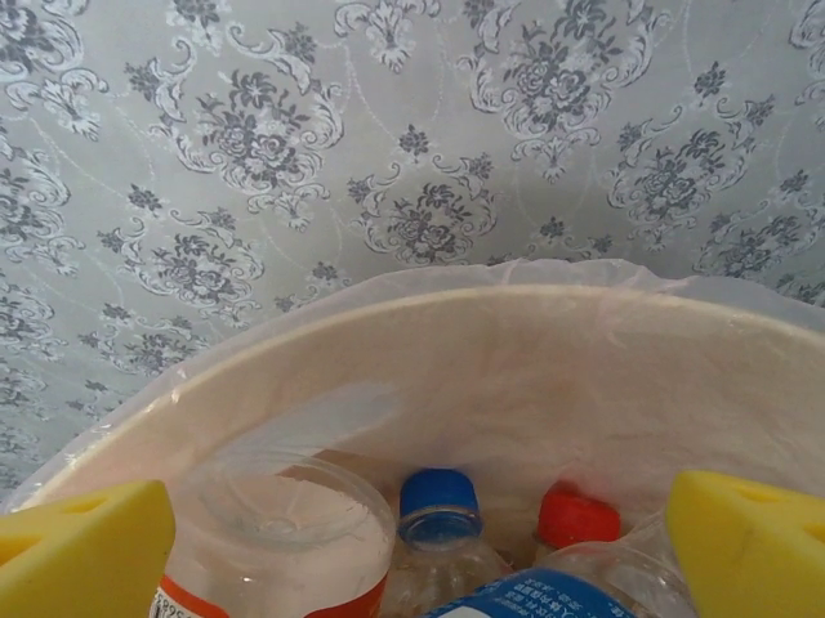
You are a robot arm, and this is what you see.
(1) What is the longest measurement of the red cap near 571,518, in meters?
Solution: 0.029 meters
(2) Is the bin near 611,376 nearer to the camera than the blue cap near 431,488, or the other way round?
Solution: the bin
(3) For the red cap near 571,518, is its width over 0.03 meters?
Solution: no
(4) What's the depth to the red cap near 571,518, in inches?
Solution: 7.5 inches
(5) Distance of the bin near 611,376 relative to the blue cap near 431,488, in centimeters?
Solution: 8.9 centimeters
